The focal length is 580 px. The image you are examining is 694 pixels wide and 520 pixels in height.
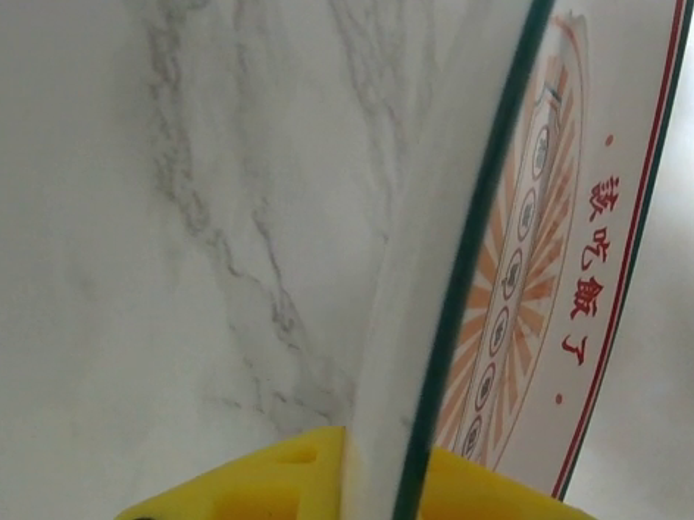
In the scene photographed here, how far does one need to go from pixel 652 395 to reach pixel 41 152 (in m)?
0.329

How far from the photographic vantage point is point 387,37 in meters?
0.180

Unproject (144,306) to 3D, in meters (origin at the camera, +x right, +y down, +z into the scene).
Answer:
(-0.035, 0.008, 0.100)

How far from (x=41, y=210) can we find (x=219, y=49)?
5.1 cm

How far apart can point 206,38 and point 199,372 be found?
0.064m

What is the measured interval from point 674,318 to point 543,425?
0.166 metres

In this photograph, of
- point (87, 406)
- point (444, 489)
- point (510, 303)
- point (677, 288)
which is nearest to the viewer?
point (444, 489)

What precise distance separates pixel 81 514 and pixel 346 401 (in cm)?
8.2

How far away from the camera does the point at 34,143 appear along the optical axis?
83 mm

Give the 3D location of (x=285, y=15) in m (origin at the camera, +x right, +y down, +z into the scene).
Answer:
(-0.014, -0.056, 0.135)

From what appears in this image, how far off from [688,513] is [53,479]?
0.359 m

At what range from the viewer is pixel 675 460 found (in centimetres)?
31.8

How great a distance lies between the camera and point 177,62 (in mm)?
106

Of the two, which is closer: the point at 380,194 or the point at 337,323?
the point at 337,323

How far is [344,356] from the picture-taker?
160 millimetres

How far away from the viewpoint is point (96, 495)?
0.092 metres

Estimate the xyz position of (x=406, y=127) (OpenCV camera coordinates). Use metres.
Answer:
(0.020, -0.044, 0.193)

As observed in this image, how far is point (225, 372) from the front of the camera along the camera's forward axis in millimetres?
118

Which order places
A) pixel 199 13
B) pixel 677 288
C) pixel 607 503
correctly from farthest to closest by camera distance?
pixel 607 503
pixel 677 288
pixel 199 13

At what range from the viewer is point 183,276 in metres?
0.108

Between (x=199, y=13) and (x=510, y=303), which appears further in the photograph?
(x=510, y=303)

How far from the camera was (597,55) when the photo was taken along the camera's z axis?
0.483 feet

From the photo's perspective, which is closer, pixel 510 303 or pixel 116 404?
pixel 116 404
